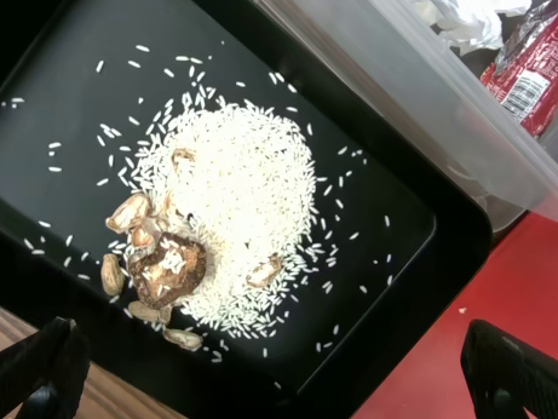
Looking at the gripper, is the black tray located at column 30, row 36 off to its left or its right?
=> Left
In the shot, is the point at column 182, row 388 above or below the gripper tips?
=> Below
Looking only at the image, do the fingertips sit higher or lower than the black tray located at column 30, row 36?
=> Lower
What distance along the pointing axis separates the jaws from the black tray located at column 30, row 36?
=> 14.6 cm
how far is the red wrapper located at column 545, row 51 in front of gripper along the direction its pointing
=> 16.3 cm
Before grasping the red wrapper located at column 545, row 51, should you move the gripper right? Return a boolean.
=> True
